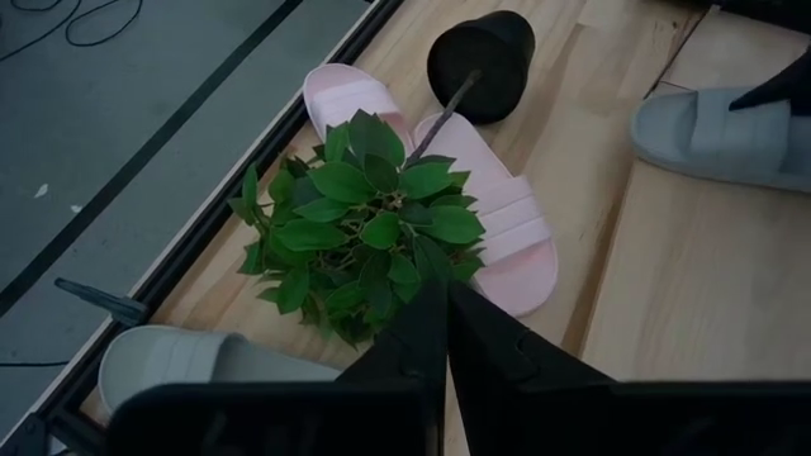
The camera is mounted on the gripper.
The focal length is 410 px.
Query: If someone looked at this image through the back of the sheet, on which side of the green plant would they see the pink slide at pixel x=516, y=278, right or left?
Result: Left
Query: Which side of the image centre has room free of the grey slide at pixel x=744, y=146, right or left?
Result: Left
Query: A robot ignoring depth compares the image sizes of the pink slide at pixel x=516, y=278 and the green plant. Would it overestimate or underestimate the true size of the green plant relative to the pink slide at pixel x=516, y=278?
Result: Overestimate
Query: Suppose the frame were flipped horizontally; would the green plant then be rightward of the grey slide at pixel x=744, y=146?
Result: Yes
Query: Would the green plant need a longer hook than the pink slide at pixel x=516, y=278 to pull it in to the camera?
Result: No
